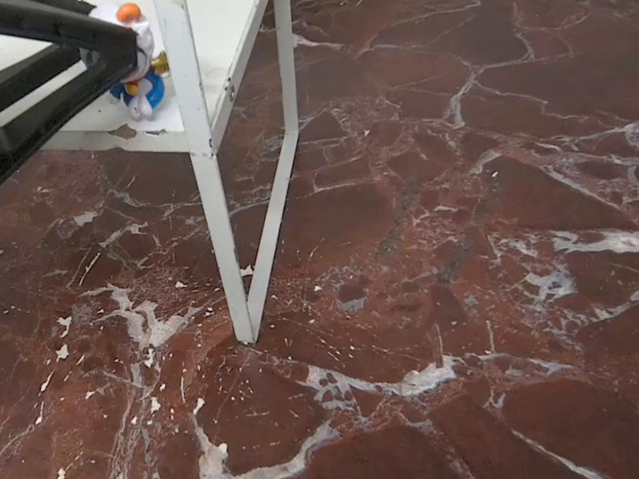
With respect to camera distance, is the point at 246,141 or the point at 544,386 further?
the point at 246,141

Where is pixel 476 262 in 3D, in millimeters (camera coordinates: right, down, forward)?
(96, 14, 380)

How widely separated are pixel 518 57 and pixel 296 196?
0.243 m

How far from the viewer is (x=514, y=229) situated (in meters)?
0.398

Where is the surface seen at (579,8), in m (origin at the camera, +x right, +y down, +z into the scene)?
(0.231, -0.205, 0.563)

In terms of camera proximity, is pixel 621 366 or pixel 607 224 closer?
pixel 621 366

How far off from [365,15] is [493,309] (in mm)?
357

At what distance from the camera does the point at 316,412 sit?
315 millimetres

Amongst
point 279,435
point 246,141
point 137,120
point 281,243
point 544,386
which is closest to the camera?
point 137,120

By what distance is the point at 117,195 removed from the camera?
0.432 m

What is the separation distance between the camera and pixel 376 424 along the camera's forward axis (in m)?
0.311

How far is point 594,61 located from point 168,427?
0.448 m

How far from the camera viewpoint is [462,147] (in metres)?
0.450

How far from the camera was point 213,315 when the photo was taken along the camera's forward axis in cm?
35.5

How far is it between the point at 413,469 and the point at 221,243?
0.492 ft

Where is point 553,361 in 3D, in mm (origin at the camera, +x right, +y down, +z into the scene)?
(123, 64, 337)

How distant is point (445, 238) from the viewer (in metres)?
0.394

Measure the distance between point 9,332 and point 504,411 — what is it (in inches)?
12.84

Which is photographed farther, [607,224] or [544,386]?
[607,224]

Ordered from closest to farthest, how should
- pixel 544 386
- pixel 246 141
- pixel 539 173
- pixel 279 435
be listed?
1. pixel 279 435
2. pixel 544 386
3. pixel 539 173
4. pixel 246 141

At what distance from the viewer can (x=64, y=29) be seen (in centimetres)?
15.9

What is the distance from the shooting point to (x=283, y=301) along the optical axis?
362 millimetres

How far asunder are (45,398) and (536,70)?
470 millimetres
